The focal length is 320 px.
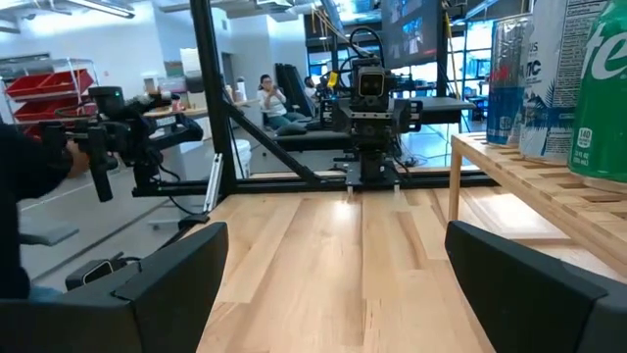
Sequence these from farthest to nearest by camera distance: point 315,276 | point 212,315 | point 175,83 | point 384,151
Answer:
1. point 175,83
2. point 384,151
3. point 315,276
4. point 212,315

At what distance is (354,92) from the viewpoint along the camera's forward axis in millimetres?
599

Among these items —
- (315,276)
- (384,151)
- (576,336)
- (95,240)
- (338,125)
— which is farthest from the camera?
(95,240)

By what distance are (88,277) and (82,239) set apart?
2803 millimetres

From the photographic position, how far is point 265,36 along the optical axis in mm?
4793

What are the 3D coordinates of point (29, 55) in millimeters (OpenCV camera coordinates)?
(-3949, -1729, 4440)

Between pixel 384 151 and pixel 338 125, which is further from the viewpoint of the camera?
pixel 384 151

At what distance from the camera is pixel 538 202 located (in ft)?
0.750

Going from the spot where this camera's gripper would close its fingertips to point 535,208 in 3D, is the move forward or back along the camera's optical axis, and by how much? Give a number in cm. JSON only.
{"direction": "forward", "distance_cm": 12.5}

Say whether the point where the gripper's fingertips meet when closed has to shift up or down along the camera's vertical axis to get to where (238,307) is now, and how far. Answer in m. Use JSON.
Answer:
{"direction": "down", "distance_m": 0.142}

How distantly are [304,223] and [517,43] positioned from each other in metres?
0.432

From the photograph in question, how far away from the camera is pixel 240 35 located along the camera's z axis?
4787mm

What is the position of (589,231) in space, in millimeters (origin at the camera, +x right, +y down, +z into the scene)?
(160, 31, 180)

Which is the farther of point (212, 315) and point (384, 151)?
point (384, 151)

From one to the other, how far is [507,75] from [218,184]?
0.621m

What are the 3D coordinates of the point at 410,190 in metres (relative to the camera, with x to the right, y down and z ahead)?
(0.232, 0.029, 0.729)

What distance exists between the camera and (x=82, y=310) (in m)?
0.048

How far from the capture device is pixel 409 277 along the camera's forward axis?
0.422 m

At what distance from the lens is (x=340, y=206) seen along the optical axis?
0.681m

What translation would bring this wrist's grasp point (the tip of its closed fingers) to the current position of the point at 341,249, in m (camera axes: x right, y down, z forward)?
(0.039, 0.095, 0.396)

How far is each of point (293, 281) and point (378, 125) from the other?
328 mm

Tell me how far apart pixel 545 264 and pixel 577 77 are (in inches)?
10.21

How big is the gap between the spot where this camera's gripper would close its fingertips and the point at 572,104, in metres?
0.264

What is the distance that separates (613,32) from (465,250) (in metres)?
0.201

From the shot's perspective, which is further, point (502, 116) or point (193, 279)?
point (502, 116)

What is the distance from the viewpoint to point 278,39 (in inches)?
189.85

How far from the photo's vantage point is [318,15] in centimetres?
470.4
